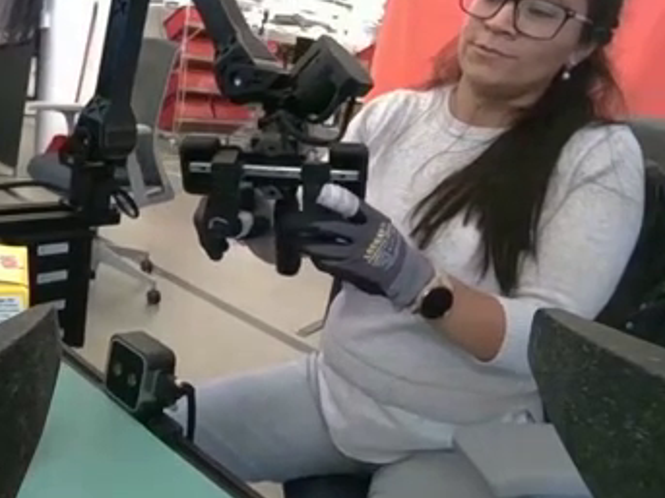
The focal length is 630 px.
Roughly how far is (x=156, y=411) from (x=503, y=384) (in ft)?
1.28

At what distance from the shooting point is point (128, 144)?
2.883 ft

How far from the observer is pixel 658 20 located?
149.8 centimetres

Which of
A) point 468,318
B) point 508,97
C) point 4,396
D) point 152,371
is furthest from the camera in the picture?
point 508,97

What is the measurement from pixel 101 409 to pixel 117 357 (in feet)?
0.13

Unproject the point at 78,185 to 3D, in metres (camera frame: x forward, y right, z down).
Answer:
(0.886, -0.377, -0.094)

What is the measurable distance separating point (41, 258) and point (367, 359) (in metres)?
0.46

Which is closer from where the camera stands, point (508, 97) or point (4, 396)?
point (4, 396)

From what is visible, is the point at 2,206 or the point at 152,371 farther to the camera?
the point at 2,206

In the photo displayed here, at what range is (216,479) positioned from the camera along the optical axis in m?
0.40

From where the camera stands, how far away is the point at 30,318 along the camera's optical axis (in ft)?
0.31

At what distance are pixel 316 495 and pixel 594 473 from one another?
67.0 centimetres

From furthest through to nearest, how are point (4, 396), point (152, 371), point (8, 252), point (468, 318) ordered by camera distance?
point (468, 318) > point (152, 371) > point (8, 252) > point (4, 396)

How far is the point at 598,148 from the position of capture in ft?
2.17

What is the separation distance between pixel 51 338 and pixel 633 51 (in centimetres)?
167.2

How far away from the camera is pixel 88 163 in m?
0.87

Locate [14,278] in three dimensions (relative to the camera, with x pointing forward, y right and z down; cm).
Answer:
(33.5, -18.0, 1.7)

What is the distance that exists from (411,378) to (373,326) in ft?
0.22

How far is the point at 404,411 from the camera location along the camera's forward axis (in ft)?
2.29

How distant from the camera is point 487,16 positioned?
0.66 m

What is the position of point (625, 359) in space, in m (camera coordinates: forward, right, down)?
(0.091, 0.039, 0.015)

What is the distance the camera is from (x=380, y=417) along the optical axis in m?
0.70

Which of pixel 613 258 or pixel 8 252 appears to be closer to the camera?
pixel 8 252
